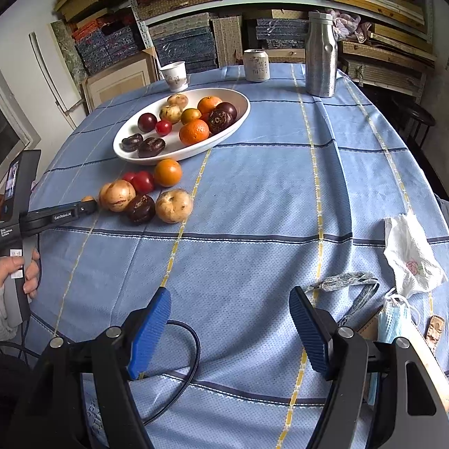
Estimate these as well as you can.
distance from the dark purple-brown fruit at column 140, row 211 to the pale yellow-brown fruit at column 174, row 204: 0.051 metres
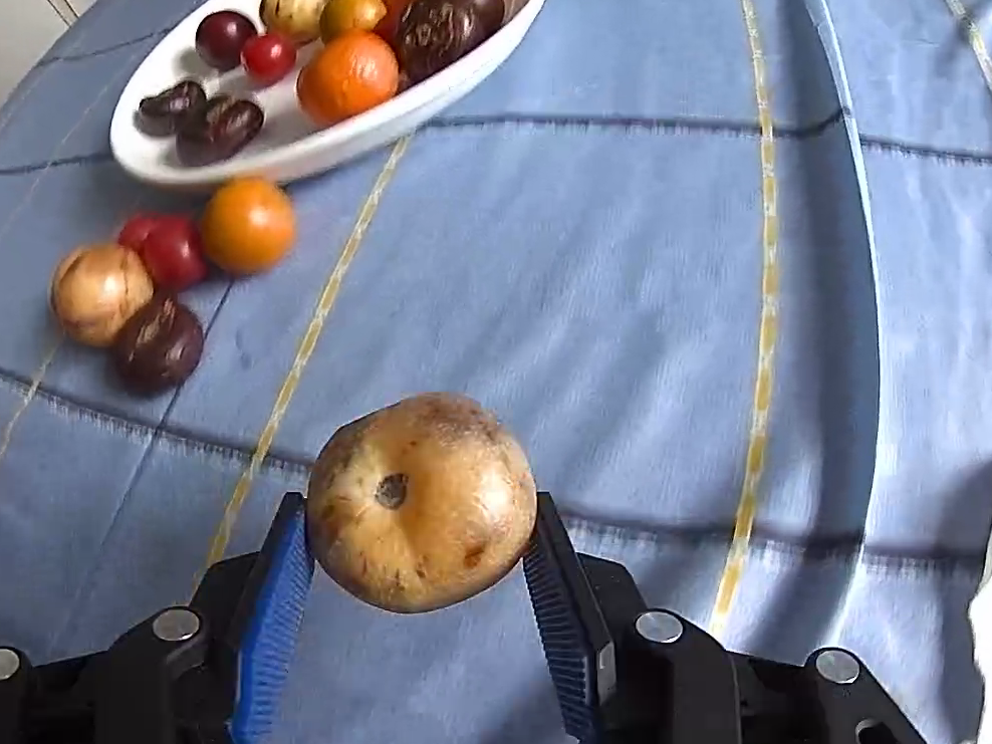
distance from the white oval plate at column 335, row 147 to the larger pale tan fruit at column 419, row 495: 0.168 metres
